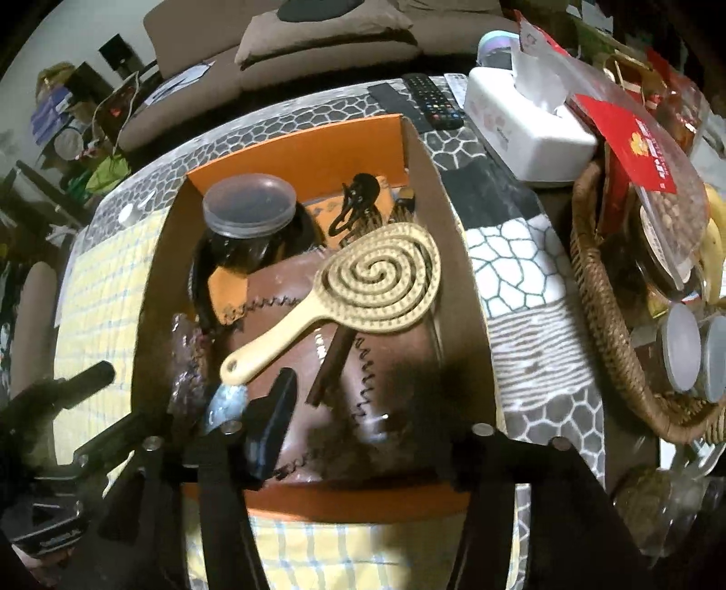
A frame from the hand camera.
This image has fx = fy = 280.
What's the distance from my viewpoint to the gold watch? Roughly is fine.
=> not visible
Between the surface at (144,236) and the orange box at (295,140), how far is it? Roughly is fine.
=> 313 mm
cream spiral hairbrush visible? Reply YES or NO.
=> YES
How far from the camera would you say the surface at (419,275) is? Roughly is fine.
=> 181 mm
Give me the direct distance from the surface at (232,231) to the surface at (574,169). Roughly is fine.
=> 370 mm
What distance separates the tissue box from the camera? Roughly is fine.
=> 205 mm
